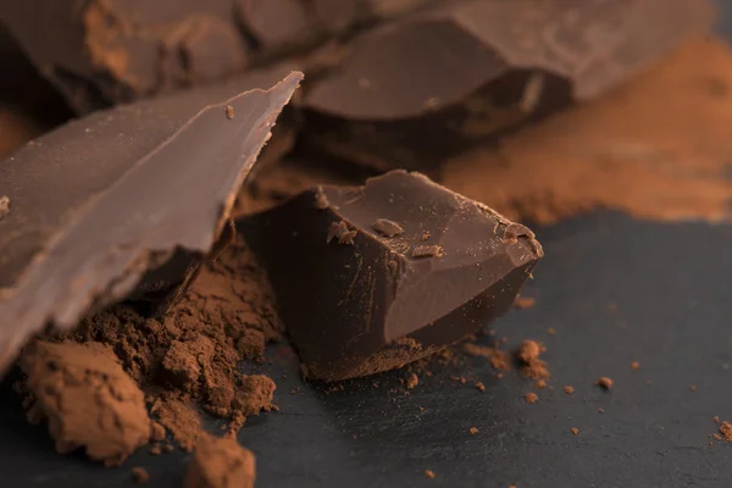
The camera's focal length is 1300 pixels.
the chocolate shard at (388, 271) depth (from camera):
150 mm
